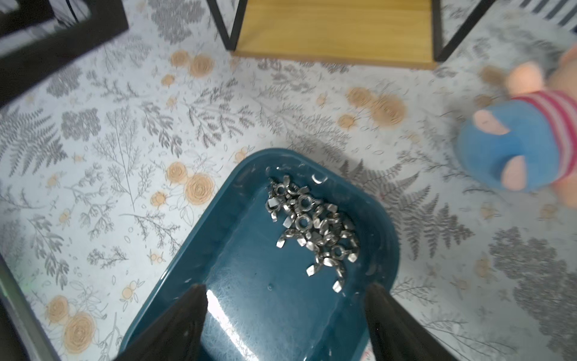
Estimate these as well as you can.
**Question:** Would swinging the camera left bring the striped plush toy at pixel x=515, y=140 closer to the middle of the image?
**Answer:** no

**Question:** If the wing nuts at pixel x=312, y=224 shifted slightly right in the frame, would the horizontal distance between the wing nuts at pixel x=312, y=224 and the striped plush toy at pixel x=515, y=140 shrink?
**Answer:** yes

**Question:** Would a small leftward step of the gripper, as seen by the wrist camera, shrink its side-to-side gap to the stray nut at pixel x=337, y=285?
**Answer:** no

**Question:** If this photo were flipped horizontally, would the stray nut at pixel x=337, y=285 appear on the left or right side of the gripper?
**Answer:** left

